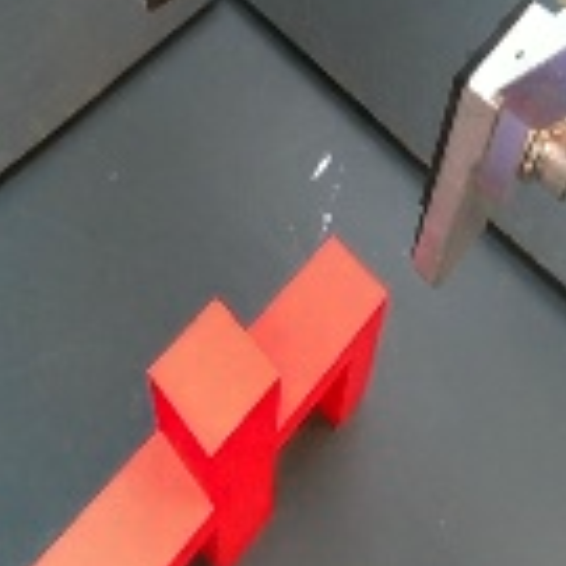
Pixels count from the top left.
the spot at pixel (459, 23) z distance from camera (cm):
32.7
farther from viewpoint the spot at pixel (505, 480) vs the spot at pixel (241, 375):
spot at pixel (505, 480)
the spot at pixel (538, 450) camera depth (cm):
31.1
distance from camera to the spot at pixel (207, 278) (cm):
34.2
depth of the spot at pixel (52, 375) (cm):
31.4
lens-to-spot at pixel (60, 56) distance (cm):
36.7
